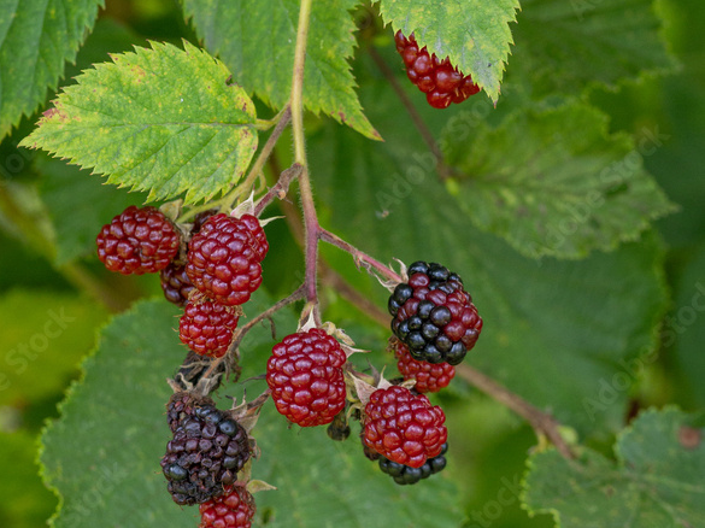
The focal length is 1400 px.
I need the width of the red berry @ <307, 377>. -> About 1.5 centimetres
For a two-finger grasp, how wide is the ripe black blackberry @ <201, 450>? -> About 1.7 centimetres
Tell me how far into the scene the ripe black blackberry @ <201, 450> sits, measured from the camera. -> About 27.7 centimetres
